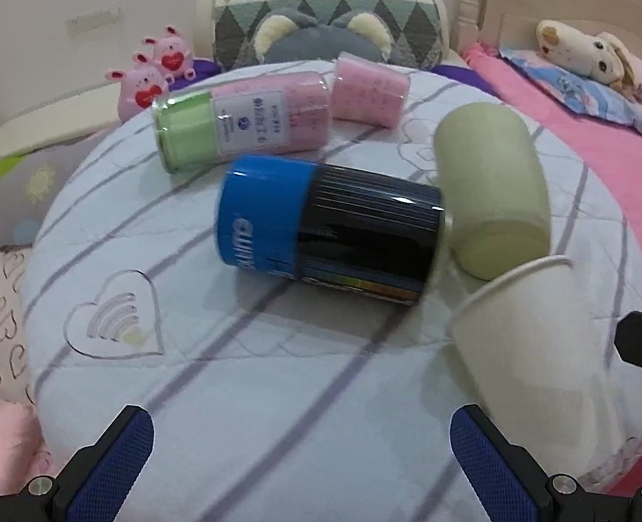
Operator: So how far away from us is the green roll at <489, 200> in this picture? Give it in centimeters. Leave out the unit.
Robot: 18
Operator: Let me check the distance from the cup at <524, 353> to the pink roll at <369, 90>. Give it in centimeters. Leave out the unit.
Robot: 25
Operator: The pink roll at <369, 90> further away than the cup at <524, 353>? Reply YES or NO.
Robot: YES.
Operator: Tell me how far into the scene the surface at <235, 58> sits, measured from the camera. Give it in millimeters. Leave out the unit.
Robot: 902
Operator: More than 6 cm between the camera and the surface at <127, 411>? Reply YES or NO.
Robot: YES.
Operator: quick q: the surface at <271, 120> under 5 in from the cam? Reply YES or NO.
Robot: NO.
